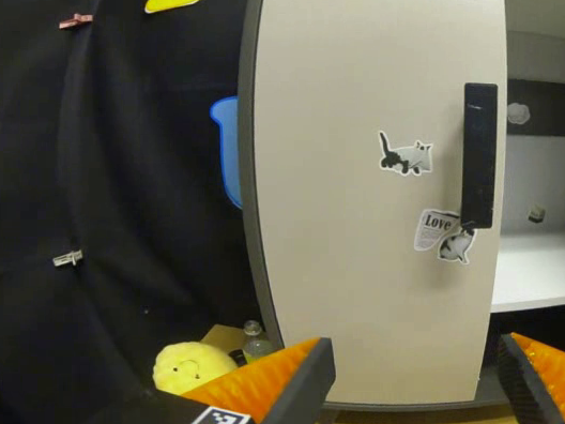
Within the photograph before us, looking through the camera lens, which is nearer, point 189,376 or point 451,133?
point 451,133

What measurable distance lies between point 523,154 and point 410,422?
62.9 cm

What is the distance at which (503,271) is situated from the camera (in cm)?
42.7

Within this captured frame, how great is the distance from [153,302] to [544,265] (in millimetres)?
1037

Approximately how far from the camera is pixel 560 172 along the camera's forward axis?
1.602 feet

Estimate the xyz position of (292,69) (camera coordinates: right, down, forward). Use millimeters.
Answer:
(1, -160, 319)

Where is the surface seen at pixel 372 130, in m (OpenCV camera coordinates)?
(0.084, -0.089, 0.309)

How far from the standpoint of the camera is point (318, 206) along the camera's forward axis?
1.154 ft

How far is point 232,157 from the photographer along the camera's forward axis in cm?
78.2

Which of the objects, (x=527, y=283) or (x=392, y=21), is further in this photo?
(x=527, y=283)

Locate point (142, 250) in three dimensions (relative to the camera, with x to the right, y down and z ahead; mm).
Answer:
(-421, 128, 947)

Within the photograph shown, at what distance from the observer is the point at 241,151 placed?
36.3cm

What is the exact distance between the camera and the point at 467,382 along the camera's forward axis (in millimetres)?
371

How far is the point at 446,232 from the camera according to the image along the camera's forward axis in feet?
1.03

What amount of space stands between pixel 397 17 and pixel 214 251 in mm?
743

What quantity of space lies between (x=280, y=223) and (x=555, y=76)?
58.8cm

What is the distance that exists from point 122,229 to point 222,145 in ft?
1.45

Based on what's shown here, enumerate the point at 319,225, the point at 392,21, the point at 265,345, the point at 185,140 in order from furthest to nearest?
1. the point at 185,140
2. the point at 265,345
3. the point at 319,225
4. the point at 392,21

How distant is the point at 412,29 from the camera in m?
0.27

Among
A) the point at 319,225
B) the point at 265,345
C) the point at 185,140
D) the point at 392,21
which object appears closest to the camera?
the point at 392,21

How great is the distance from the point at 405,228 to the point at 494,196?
0.323 feet

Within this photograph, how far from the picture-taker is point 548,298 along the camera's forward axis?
33.2 centimetres

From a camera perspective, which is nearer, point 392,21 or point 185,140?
point 392,21
